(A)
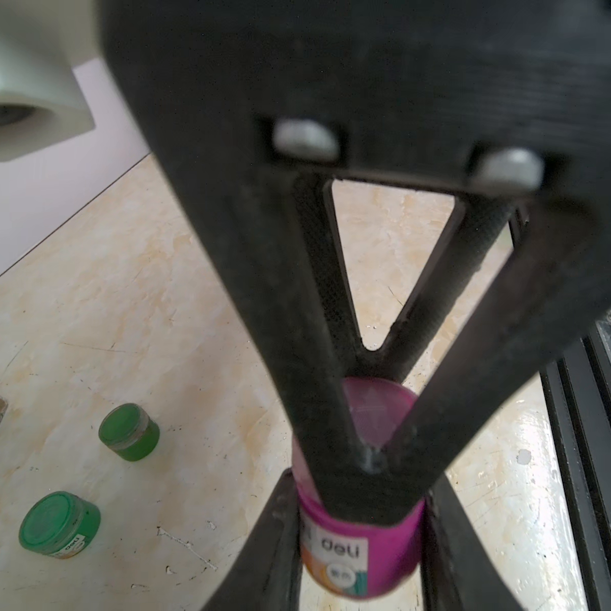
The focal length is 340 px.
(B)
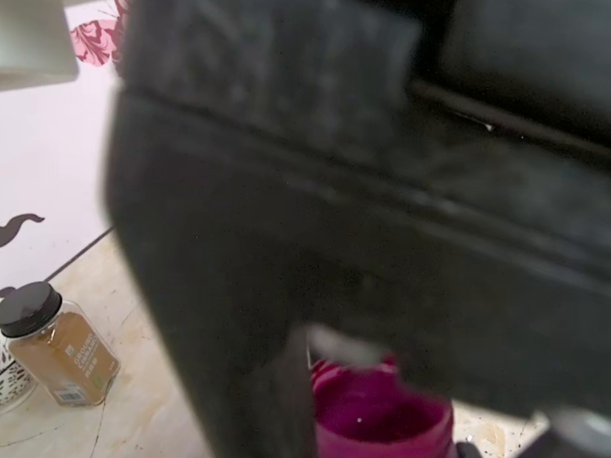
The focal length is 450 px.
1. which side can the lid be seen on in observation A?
left
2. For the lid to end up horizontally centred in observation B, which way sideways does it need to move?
right
